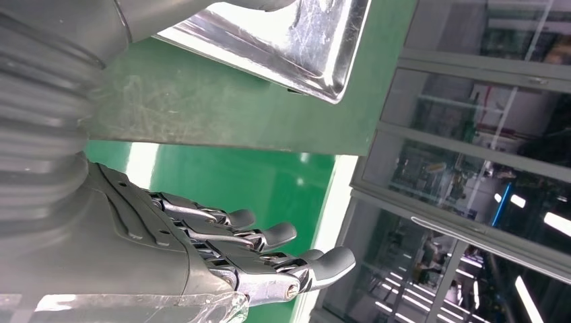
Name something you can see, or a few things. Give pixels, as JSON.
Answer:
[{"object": "bare steel tray", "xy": [296, 40]}]

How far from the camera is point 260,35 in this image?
19.0cm
